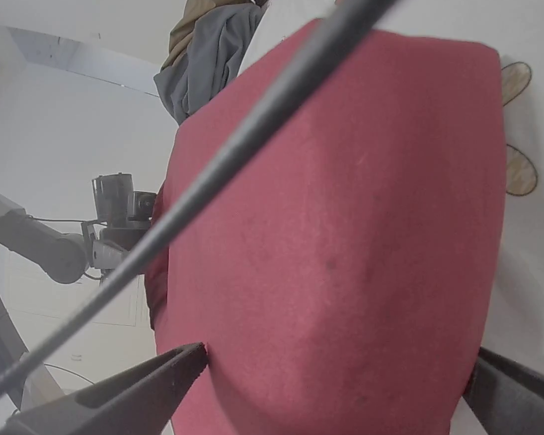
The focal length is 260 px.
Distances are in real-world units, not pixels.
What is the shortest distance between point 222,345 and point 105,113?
3.615 meters

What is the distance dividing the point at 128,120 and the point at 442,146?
11.822ft

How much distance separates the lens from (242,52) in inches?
18.19

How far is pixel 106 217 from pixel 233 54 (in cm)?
37.5

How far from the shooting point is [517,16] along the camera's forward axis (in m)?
0.060

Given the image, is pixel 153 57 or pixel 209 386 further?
pixel 153 57

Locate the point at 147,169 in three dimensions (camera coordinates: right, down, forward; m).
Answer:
(-1.506, -0.566, 3.011)

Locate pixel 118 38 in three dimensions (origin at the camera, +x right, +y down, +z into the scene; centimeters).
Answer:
(-117.2, -127.7, 155.5)

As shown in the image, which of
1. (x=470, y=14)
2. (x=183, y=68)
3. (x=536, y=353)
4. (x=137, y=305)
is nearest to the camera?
(x=536, y=353)

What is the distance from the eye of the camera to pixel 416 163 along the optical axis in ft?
0.177

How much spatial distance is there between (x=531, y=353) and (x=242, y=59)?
1.858 feet

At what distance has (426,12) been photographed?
108 mm

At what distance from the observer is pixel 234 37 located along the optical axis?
0.447 metres

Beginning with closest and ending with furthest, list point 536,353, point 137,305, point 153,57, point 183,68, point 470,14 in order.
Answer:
point 536,353 → point 470,14 → point 183,68 → point 153,57 → point 137,305

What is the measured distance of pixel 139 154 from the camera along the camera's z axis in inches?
117.33

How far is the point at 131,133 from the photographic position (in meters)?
2.947

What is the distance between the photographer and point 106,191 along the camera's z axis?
312 millimetres

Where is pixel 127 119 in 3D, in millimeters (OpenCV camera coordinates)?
(-1802, -1179, 2936)

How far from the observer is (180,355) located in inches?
3.32

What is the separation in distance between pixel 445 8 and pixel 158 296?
1.127ft

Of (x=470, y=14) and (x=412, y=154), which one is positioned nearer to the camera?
(x=412, y=154)

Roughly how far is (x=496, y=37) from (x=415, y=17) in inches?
2.45

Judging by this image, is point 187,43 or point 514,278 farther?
point 187,43
